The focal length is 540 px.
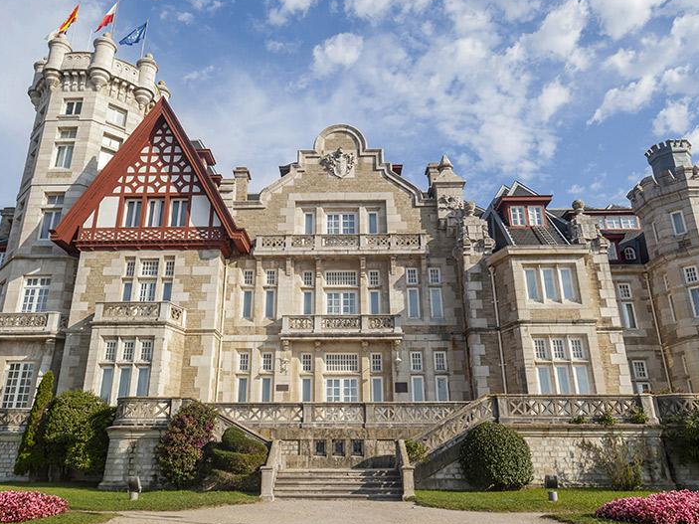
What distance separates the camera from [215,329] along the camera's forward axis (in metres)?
25.1

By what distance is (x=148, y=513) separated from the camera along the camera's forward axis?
45.7 ft

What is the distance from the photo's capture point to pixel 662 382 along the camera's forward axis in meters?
27.8

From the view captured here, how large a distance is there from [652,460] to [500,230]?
1318 centimetres

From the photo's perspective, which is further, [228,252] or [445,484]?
[228,252]

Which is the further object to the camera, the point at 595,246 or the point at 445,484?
the point at 595,246

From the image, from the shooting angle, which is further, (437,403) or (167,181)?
(167,181)

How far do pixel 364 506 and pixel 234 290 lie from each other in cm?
1491

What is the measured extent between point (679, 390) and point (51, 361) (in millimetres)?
29689

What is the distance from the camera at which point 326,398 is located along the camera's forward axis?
83.4 ft

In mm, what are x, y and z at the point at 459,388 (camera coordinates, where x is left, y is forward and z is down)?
(-5119, 25634, 5875)

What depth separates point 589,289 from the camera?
25.4 meters

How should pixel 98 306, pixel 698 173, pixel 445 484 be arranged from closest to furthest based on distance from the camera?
1. pixel 445 484
2. pixel 98 306
3. pixel 698 173

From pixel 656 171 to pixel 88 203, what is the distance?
30.4m

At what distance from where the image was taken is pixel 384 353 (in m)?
26.1

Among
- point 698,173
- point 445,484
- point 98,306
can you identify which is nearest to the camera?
point 445,484

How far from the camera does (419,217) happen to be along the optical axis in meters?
29.0

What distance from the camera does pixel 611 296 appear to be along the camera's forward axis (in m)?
26.0

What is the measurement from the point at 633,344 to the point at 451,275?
10172 millimetres

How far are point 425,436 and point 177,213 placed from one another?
16754mm

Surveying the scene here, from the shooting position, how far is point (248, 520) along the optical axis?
1272 centimetres

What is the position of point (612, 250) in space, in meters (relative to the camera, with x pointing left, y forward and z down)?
(-14.83, 31.23, -0.68)

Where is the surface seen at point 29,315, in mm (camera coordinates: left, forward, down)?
(15128, 25123, 2538)
